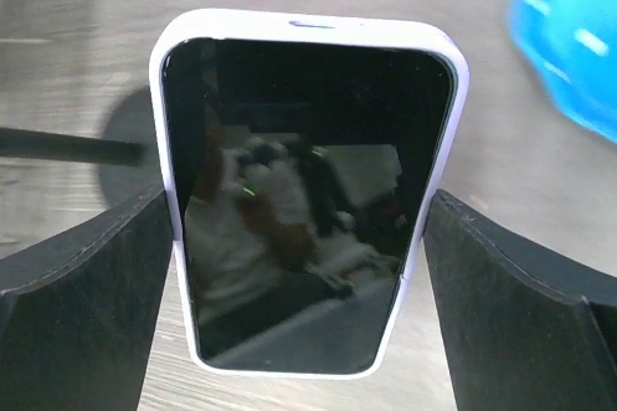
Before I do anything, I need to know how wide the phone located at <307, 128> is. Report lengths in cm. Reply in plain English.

A grasp on the phone located at <307, 128> requires a jaw opening of about 7.3 cm.

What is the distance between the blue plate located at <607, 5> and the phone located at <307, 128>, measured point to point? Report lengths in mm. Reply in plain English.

A string stretched from the blue plate located at <607, 5> to the phone located at <307, 128> would measure 212 mm.

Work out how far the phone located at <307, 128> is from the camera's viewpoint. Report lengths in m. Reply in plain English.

The depth of the phone located at <307, 128> is 0.122 m.

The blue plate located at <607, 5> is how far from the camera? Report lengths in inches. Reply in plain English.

Looking through the camera, the blue plate located at <607, 5> is about 9.8 in away.

